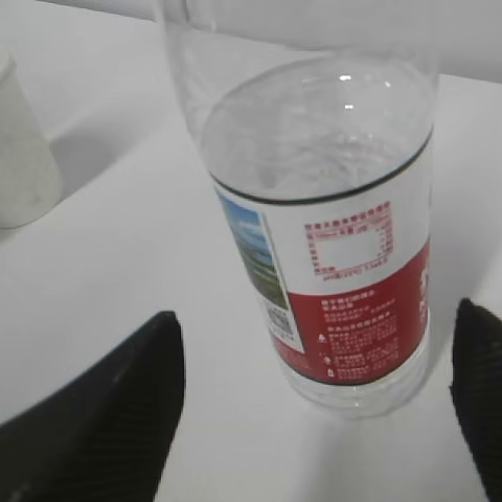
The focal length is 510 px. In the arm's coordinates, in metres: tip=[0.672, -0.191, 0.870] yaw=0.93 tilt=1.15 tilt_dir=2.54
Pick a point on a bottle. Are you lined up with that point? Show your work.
Bottle: at (320, 231)
Spot straight below the gripper: (334, 473)
Offset right in the picture ≈ 0.001 m
Offset up in the picture ≈ 0.025 m
Picture right, in the arm's axes = (cos(yaw), sin(yaw)) = (cos(0.93), sin(0.93)) = (0.598, 0.802)
Picture up, in the arm's axes = (-sin(yaw), cos(yaw)) = (-0.802, 0.598)
Move = offset right * picture right + offset up * picture up = 0.001 * (0.598, 0.802) + 0.025 * (-0.802, 0.598) = (-0.019, 0.016) m
New position = tip + move = (0.672, -0.191) + (-0.019, 0.016) = (0.653, -0.175) m
Length of the move = sqrt((-0.019)^2 + 0.016^2) = 0.025 m
Lined up (within 0.02 m)? 0.025 >= 0.02, so no
